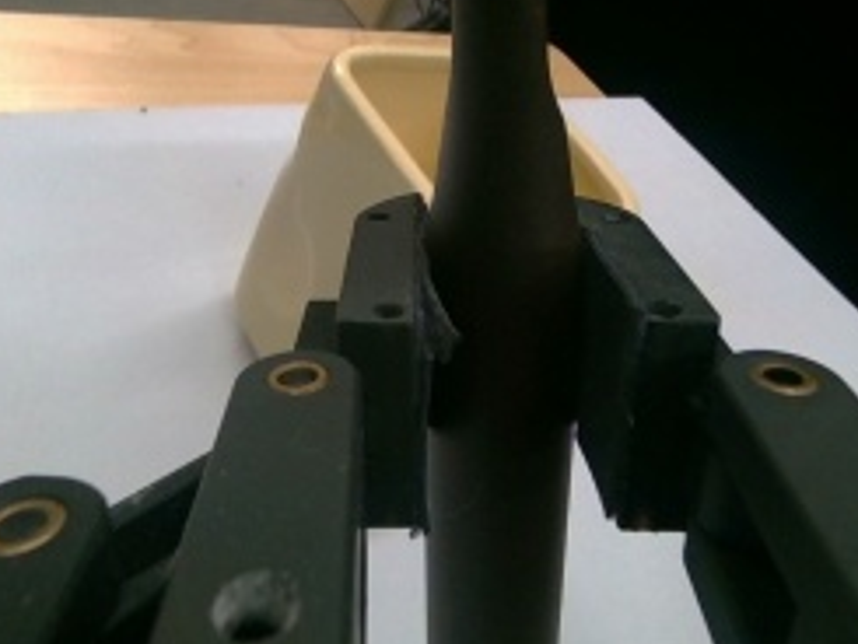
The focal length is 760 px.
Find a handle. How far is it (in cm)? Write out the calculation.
Position in the image: (509, 183)
Edges: (432, 252), (579, 252)
Size in the image = 579 - 432 = 147 px
Actual size ≈ 1.8 cm
Distance from the camera = focal length × actual size / size in the image = 760 × 1.8 / 147 = 9.3 cm
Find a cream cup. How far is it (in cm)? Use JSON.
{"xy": [320, 208], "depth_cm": 22.2}
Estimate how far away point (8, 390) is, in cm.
22.8
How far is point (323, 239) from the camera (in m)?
0.223
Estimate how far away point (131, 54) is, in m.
0.400
